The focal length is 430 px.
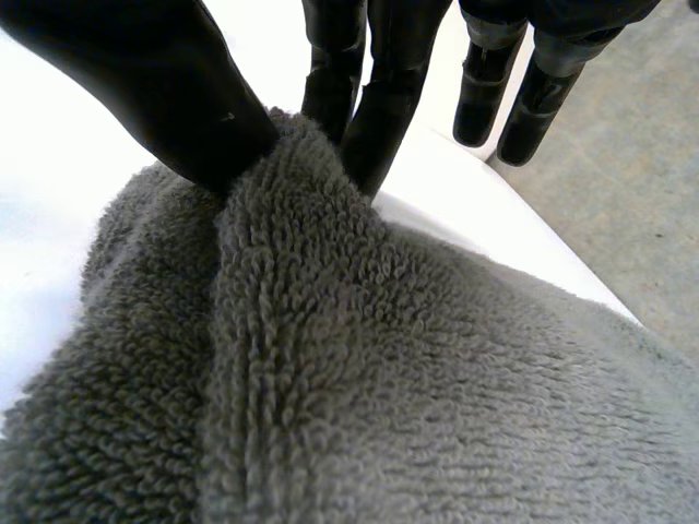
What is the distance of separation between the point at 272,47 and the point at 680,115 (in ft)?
1.97

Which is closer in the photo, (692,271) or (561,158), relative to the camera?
(692,271)

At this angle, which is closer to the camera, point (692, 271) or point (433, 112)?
point (692, 271)

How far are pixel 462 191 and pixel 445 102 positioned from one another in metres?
0.31

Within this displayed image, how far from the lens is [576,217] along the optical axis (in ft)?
2.37

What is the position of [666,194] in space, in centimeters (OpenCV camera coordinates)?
(46.6, -9.2, 61.8)

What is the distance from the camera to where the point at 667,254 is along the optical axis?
0.60 metres

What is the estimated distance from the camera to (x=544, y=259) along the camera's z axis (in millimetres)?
542

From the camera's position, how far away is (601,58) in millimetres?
758

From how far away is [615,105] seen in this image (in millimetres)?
715

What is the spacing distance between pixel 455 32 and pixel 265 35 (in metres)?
0.31

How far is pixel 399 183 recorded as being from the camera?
1.352ft

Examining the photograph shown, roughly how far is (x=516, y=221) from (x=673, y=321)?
244 mm

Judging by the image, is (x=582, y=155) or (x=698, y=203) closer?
(x=698, y=203)

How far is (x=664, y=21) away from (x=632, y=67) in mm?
75

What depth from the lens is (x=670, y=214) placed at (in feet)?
1.99

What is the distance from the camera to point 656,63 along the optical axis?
67.7 centimetres

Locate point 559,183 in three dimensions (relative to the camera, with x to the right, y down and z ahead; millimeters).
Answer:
(381, -133, 761)

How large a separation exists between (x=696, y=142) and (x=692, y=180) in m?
0.06

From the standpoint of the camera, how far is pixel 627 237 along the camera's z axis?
2.120 ft

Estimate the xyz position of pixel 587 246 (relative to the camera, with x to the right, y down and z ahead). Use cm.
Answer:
(39.2, -2.0, 69.4)
